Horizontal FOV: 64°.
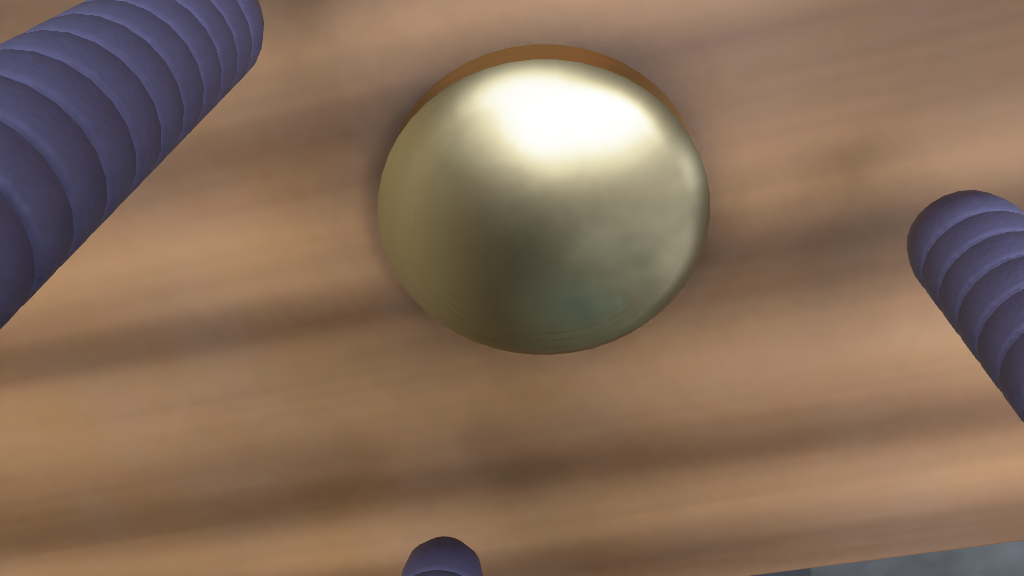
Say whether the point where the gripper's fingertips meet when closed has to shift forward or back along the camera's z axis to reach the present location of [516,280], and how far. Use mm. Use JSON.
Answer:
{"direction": "forward", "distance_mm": 36}

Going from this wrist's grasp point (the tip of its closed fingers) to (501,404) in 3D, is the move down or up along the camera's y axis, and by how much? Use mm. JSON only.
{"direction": "down", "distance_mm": 29}

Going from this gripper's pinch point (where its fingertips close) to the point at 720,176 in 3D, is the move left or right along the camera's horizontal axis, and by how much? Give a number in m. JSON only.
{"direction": "right", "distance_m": 0.041}

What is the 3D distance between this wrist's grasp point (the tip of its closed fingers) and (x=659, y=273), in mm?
43

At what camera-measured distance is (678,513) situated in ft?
0.768

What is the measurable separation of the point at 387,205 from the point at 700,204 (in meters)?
0.065

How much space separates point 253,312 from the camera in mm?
200

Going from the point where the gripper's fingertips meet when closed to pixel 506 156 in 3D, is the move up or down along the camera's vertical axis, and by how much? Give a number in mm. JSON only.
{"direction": "up", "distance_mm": 27}

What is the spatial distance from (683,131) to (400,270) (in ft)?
0.218

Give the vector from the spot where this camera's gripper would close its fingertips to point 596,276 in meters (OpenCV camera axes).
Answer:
(0.014, -0.004, 0.035)

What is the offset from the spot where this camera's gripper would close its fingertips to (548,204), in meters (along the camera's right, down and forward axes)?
(0.003, -0.019, 0.026)

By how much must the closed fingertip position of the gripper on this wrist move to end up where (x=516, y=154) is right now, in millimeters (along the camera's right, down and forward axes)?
(-4, -28, 20)

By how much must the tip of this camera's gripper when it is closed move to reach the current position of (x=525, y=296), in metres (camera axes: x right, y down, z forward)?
(-0.002, 0.000, 0.038)

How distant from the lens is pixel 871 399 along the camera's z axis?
0.209m

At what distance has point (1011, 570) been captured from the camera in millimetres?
1506

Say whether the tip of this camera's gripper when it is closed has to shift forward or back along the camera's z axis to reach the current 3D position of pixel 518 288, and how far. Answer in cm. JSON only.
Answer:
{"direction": "forward", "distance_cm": 3.7}

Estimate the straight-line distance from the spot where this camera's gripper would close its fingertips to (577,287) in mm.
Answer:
37

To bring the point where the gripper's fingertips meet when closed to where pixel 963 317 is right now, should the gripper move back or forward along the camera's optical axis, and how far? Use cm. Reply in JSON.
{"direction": "back", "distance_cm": 3.2}

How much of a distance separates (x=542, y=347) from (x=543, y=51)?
0.214 ft

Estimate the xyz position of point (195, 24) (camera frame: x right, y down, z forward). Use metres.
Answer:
(-0.035, -0.029, 0.091)
